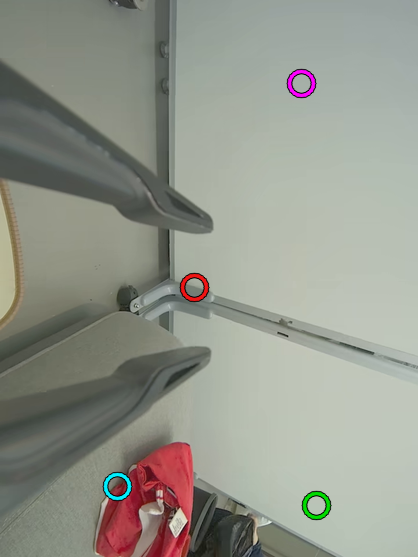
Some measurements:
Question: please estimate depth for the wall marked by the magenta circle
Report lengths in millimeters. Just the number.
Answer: 610

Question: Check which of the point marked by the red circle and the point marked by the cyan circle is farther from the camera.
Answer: point marked by the red circle

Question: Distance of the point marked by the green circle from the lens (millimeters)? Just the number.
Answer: 1065

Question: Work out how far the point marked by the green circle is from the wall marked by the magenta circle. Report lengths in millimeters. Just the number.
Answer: 1414

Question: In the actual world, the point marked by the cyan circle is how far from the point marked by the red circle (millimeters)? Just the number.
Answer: 598

